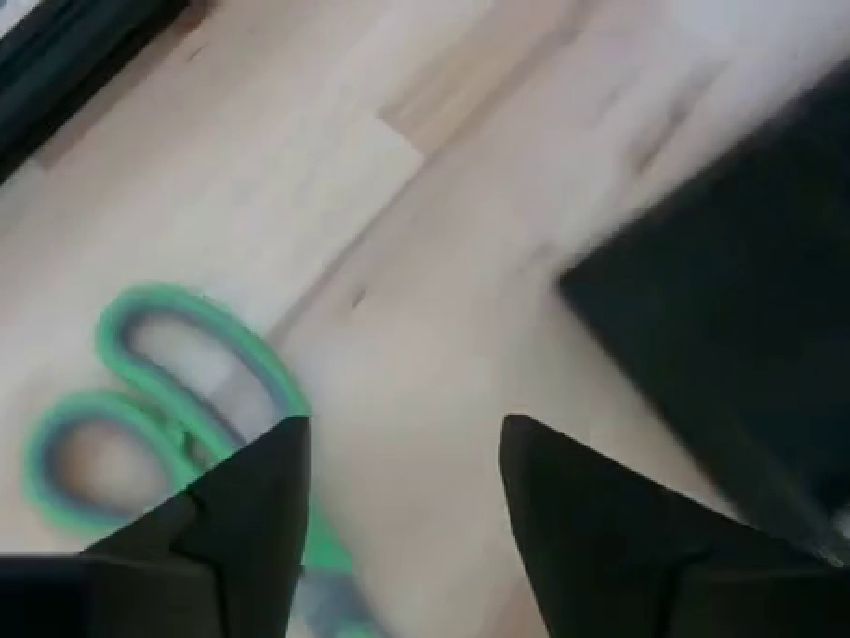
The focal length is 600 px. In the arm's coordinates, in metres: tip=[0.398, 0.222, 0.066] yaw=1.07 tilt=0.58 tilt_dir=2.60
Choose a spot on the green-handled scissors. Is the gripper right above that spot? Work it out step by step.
Green-handled scissors: at (188, 421)
Going straight down, the gripper lands at: (385, 458)
Offset right in the picture ≈ -0.056 m
Offset up in the picture ≈ 0.010 m
Picture right, in the arm's axes = (cos(yaw), sin(yaw)) = (cos(1.07), sin(1.07)) = (0.480, 0.877)
Picture up, in the arm's axes = (-sin(yaw), cos(yaw)) = (-0.877, 0.480)
Move = offset right × picture right + offset up × picture up = -0.056 × (0.480, 0.877) + 0.010 × (-0.877, 0.480) = (-0.036, -0.044) m
New position = tip + move = (0.398, 0.222) + (-0.036, -0.044) = (0.362, 0.178) m
Distance to move = √((-0.036)² + (-0.044)²) = 0.057 m
Lined up (within 0.02 m)? 0.057 ≥ 0.02, so no
